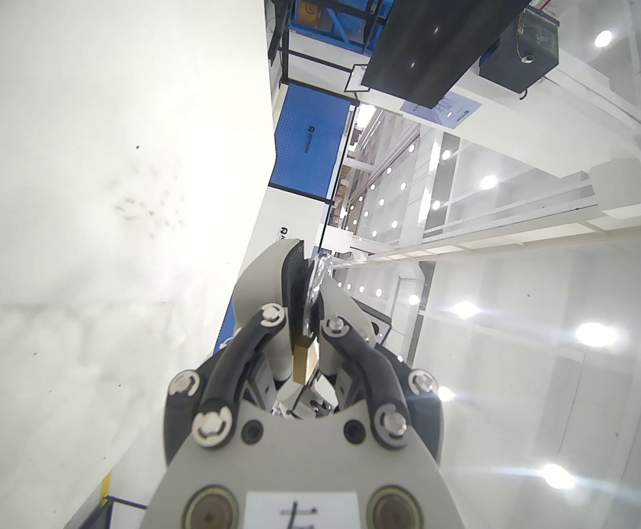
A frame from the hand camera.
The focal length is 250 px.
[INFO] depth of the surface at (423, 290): 8.28 m.
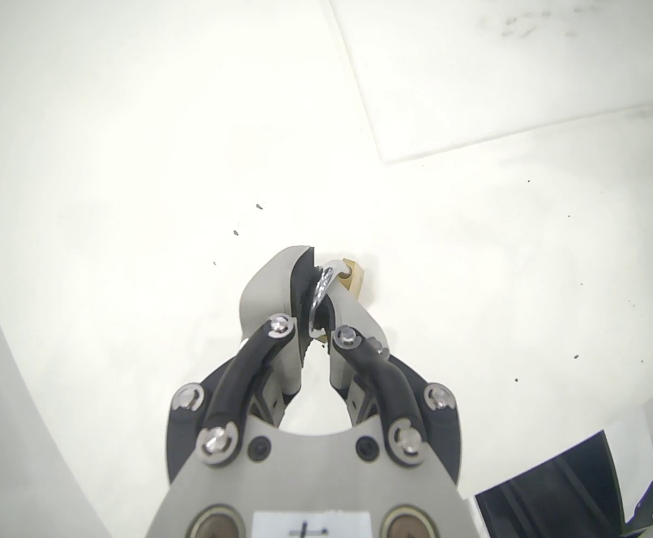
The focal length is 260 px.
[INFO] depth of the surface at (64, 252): 0.17 m.
